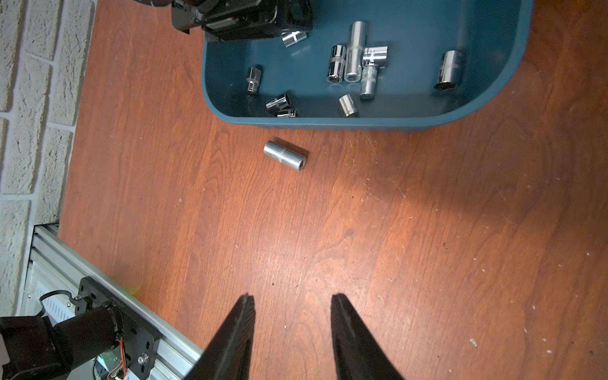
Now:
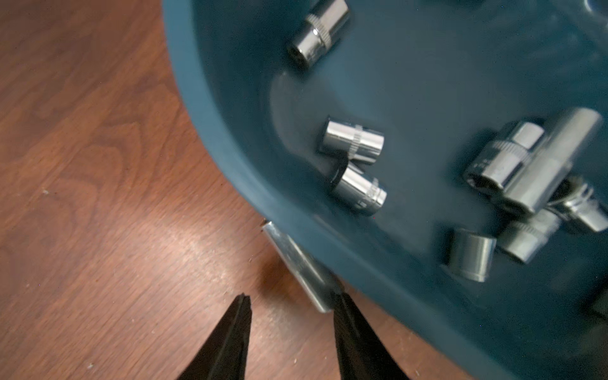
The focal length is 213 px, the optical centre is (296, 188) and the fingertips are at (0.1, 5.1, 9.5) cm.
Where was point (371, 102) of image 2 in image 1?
[282, 86]
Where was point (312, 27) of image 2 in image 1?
[250, 82]
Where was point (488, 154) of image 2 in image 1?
[332, 66]
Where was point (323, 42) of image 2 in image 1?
[256, 83]
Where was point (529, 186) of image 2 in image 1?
[349, 66]
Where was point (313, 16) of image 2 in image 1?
[249, 79]
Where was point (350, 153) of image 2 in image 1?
[279, 108]
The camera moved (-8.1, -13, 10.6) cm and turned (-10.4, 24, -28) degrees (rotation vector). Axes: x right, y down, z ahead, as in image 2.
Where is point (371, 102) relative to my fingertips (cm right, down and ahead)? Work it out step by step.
Match in image 1: (282, 86)
Lens distortion: small
Corrected for the turn = (282, 86) rotated by (10.4, -24, 28) degrees = (254, 7)
Disparity in x = 254 - 371 = -117 px
Pixels from centre = 254 - 296 = -42 px
Depth = (focal length * move right - pixels from centre * move ahead) / disparity = (213 * (-8.1) - (-42) * 10.6) / (-117) = (-1725.3 - (-445.2)) / (-117) = -1280.1 / (-117) = 10.9 cm
Right of the camera: about 3.8 cm
Down from the camera: about -4.1 cm
From the fingertips = (right, down, depth) - fingertips = (3.8, -4.1, 10.9) - (0.1, 5.1, 9.5) = (3.7, -9.2, 1.4) cm
Would the fingertips close on that exact spot? no
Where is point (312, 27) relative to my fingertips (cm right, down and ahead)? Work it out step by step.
Match in image 1: (250, 82)
Lens distortion: small, but non-square pixels can throw off triangulation
Depth by eye: about 9.0 cm
Right of the camera: about 0.7 cm
Down from the camera: about -6.3 cm
From the fingertips = (right, down, depth) - fingertips = (0.7, -6.3, 9.0) - (0.1, 5.1, 9.5) = (0.6, -11.4, -0.5) cm
Would the fingertips close on that exact spot? no
